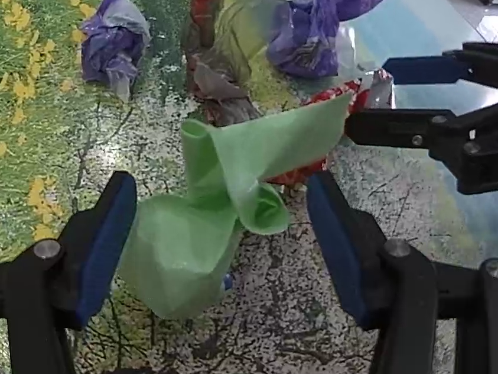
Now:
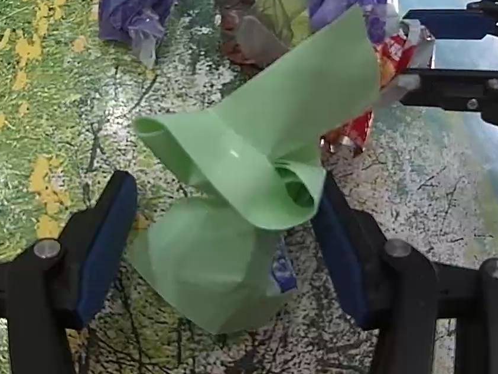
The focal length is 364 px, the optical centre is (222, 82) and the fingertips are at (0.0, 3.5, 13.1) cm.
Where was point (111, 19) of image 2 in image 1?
[91, 63]
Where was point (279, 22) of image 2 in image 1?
[236, 61]
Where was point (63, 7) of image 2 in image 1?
[52, 53]
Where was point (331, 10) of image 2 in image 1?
[284, 46]
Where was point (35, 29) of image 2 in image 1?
[29, 72]
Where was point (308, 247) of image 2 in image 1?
[263, 247]
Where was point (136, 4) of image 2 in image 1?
[111, 49]
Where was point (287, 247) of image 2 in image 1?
[244, 246]
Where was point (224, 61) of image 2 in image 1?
[189, 94]
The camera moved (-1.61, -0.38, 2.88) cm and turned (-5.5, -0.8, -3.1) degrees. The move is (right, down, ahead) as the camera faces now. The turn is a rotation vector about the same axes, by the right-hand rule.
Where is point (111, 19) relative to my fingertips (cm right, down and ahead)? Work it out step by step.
In image 1: (91, 63)
Lens distortion: too large to triangulate
Depth by eye: about 15.4 cm
Right of the camera: about -4.9 cm
Down from the camera: about -2.8 cm
From the fingertips = (right, down, depth) - fingertips = (-4.9, -2.8, 15.4) - (0.0, 3.5, 13.1) = (-4.9, -6.3, 2.3) cm
Would the fingertips close on that exact spot? no
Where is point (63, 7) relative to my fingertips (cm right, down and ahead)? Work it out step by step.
In image 1: (52, 53)
Lens distortion: too large to triangulate
Depth by eye: about 17.7 cm
Right of the camera: about -8.4 cm
Down from the camera: about -4.0 cm
From the fingertips = (right, down, depth) - fingertips = (-8.4, -4.0, 17.7) - (0.0, 3.5, 13.1) = (-8.4, -7.5, 4.6) cm
Would the fingertips close on that exact spot? no
